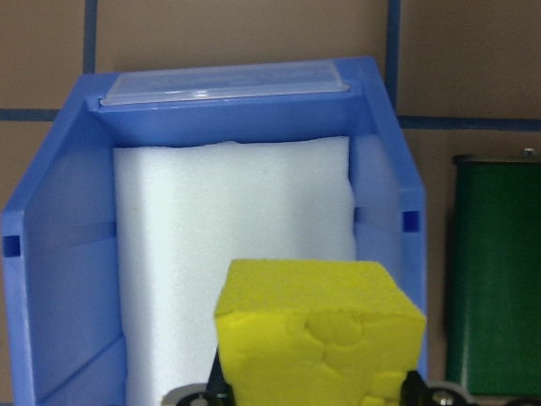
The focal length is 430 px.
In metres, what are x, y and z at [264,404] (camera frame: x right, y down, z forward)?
(-0.002, 0.059, 0.126)

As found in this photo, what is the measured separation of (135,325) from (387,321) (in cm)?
23.9

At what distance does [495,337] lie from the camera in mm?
271

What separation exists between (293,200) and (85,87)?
0.159 m

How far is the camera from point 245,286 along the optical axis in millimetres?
137

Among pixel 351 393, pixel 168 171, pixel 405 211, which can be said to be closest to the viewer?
pixel 351 393

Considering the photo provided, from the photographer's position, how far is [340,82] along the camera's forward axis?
10.71 inches

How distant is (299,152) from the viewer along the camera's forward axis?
12.05 inches

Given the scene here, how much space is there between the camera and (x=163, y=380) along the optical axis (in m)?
0.311

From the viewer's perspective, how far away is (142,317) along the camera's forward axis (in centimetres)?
31.1

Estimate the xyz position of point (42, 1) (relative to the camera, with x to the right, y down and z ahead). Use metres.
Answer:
(-0.181, -0.160, 0.342)

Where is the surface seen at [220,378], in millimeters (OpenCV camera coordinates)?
(-14, 50, 122)

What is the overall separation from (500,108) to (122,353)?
1.107 ft

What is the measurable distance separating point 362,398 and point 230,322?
0.148ft

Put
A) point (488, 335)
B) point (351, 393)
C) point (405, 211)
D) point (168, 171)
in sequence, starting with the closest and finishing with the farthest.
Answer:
point (351, 393) < point (405, 211) < point (488, 335) < point (168, 171)

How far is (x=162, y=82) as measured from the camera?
0.941 ft

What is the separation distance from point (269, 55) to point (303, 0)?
0.050m

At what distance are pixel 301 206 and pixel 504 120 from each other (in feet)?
0.571

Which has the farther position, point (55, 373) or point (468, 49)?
point (468, 49)

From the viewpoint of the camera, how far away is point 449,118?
0.332m

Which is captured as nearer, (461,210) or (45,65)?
(461,210)

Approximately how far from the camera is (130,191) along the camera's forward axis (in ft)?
1.019
